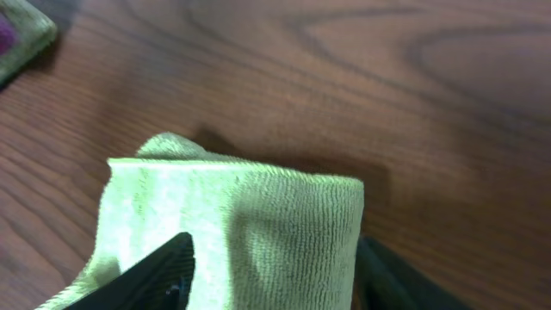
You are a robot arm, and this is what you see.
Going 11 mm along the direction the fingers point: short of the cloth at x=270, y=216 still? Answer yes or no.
Yes

